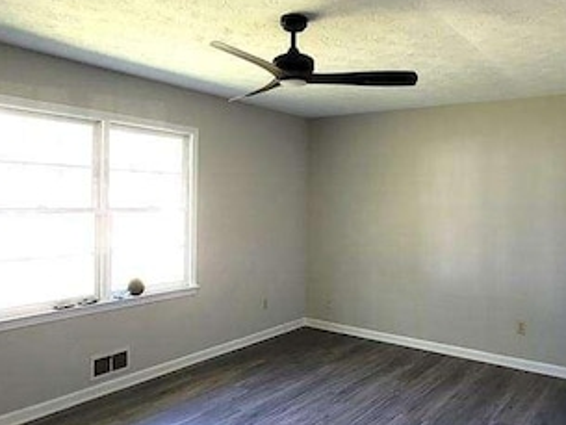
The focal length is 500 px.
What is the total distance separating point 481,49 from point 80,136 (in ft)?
9.48

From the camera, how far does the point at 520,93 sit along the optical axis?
431 cm

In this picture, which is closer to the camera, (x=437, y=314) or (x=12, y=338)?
(x=12, y=338)

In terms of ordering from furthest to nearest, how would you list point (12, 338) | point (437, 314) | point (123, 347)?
point (437, 314), point (123, 347), point (12, 338)

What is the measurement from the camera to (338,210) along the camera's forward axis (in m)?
5.76

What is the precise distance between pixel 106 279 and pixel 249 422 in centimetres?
155

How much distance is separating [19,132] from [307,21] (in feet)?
6.94

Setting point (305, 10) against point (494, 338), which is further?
point (494, 338)

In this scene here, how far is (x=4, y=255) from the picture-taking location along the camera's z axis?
11.1ft

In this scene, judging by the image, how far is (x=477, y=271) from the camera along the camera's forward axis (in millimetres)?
4791

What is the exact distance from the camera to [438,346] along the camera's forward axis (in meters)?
5.03

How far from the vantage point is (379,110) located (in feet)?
17.4

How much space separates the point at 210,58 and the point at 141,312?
2.13 meters

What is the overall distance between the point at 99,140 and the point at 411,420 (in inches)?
121

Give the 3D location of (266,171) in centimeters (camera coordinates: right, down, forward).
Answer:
(-17, -44, 538)

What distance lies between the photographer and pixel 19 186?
343 centimetres

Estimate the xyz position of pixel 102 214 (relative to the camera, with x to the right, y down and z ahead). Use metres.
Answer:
(-1.39, 0.01, 3.94)

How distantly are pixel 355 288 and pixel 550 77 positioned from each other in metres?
2.97

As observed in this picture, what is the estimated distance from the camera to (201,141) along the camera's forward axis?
15.2 ft

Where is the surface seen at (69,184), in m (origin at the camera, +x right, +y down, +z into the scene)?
(-1.55, -0.20, 3.72)

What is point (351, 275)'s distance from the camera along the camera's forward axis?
18.6 ft

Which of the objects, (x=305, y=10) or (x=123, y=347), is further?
(x=123, y=347)

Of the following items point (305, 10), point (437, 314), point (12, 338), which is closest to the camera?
point (305, 10)
